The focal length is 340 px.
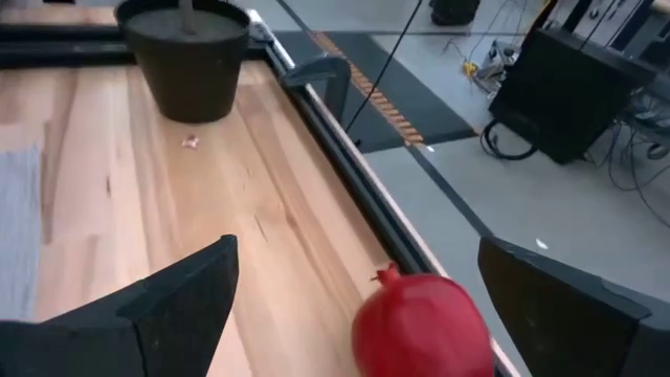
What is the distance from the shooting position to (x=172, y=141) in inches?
13.56

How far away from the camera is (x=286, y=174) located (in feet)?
1.12

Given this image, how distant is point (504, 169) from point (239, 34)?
1941 mm

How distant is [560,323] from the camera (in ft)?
0.24

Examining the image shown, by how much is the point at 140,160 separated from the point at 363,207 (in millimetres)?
215

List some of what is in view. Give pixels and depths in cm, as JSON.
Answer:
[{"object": "black pot", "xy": [188, 52], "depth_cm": 29.3}, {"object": "red pomegranate", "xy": [424, 325], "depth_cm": 18.3}, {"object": "metal rail", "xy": [347, 167], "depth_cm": 33.9}]

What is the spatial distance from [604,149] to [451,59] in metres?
1.37

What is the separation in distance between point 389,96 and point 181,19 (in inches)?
80.73

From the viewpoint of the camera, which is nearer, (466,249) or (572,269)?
(572,269)

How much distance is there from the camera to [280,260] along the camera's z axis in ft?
0.89

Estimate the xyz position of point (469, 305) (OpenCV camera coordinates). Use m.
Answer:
(0.079, 0.066, 0.196)

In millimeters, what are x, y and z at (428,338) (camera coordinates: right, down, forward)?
(50, 77, 176)

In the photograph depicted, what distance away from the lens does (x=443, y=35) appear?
3.36 m

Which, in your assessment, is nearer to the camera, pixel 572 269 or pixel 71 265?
pixel 572 269

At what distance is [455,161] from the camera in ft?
6.19

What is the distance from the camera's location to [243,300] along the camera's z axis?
242 mm

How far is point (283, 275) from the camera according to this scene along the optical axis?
26.2 cm

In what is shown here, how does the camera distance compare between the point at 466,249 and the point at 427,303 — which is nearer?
the point at 427,303
